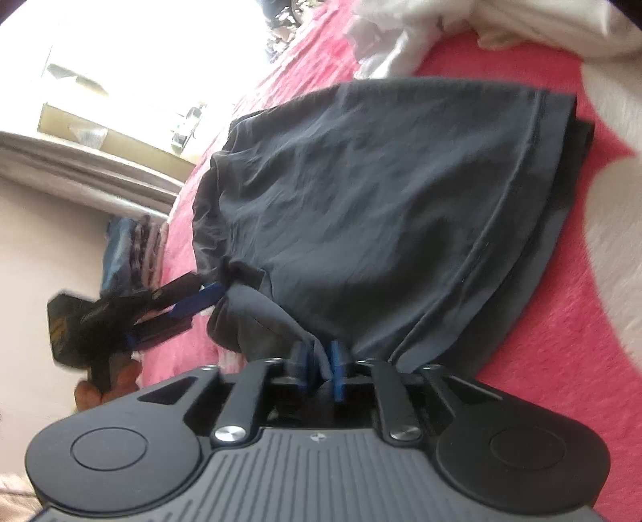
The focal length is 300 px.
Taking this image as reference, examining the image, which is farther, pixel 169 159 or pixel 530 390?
pixel 169 159

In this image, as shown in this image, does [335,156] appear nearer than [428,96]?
No

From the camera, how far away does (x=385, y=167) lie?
0.602 feet

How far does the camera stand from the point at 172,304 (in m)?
0.234

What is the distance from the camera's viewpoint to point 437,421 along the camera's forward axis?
0.068 meters

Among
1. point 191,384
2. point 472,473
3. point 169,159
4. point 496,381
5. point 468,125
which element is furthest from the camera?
point 169,159

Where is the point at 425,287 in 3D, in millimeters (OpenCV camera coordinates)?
(53, 6, 143)

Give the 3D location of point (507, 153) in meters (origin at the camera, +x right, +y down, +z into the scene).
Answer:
(0.095, -0.061, 0.121)

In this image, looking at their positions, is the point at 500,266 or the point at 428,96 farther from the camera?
the point at 428,96

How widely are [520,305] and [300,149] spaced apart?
22.7 cm

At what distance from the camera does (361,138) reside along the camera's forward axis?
8.18 inches

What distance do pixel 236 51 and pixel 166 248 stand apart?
194.6 centimetres

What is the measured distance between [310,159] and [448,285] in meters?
0.172

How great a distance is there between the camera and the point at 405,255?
0.152 meters

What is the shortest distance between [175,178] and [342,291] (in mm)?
1967

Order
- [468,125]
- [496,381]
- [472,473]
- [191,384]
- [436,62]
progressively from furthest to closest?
1. [436,62]
2. [468,125]
3. [496,381]
4. [191,384]
5. [472,473]

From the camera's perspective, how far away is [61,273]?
1169mm

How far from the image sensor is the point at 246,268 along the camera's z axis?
0.809ft

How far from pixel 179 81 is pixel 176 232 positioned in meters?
2.027

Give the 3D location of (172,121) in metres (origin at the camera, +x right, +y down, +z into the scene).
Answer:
(-1.180, -1.230, 1.965)

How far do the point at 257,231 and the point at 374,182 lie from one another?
134mm

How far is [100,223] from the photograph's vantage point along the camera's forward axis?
1489 millimetres

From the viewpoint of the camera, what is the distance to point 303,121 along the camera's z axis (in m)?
0.290
